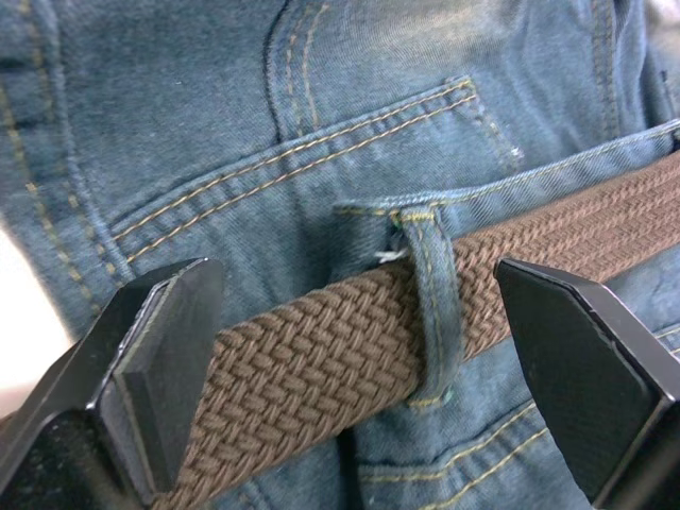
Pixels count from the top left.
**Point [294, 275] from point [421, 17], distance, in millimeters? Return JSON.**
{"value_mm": 101}

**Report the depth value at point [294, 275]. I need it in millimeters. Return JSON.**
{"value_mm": 116}

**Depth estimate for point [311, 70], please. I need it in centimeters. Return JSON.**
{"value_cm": 12.8}

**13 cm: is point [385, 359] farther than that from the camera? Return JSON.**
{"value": false}

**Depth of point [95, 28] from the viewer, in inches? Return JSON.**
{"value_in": 3.9}

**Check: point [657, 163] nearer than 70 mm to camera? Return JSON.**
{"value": false}

